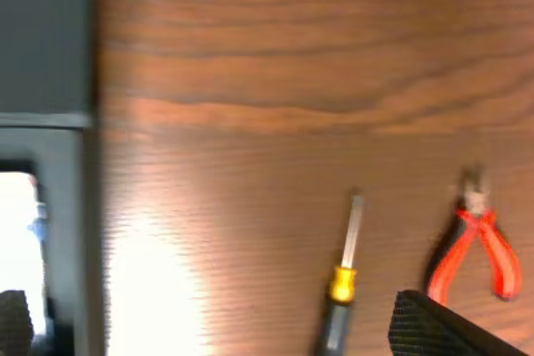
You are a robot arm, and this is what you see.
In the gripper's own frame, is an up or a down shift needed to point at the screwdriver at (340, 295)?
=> Go down.
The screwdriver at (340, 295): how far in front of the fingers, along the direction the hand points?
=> The screwdriver at (340, 295): 6.1 in.
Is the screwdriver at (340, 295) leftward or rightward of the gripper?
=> Right, that's it.
